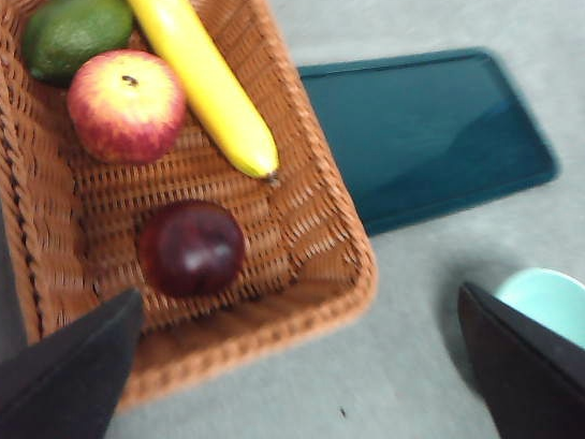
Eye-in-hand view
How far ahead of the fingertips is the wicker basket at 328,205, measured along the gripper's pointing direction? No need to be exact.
~20 centimetres
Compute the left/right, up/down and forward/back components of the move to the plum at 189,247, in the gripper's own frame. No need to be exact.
Left: 6 centimetres, down: 6 centimetres, forward: 14 centimetres
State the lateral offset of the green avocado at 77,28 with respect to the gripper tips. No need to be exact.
Left: 14 centimetres
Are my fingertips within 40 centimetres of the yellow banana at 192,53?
Yes
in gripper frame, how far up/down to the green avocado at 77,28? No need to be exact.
Up: 5 centimetres
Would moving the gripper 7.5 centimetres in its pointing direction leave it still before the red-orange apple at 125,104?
Yes
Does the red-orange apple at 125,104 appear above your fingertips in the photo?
Yes
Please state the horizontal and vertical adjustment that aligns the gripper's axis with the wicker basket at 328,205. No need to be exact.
Right: 2 centimetres, down: 6 centimetres
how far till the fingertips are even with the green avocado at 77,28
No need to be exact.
~22 centimetres
